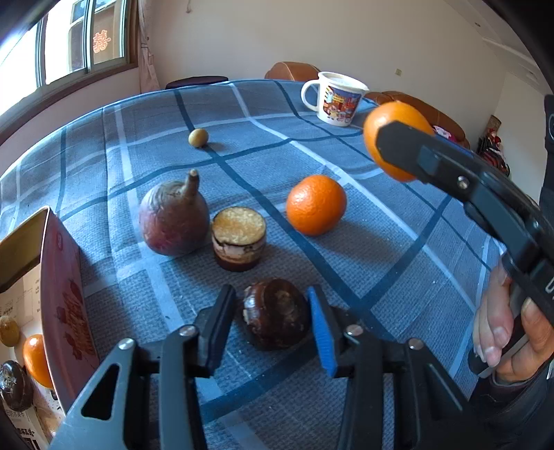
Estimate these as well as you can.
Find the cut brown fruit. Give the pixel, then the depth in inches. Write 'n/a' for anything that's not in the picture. x=238, y=239, 4.7 inches
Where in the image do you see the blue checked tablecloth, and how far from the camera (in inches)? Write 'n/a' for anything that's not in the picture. x=381, y=242, 6.7 inches
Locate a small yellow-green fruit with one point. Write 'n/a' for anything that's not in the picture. x=197, y=137
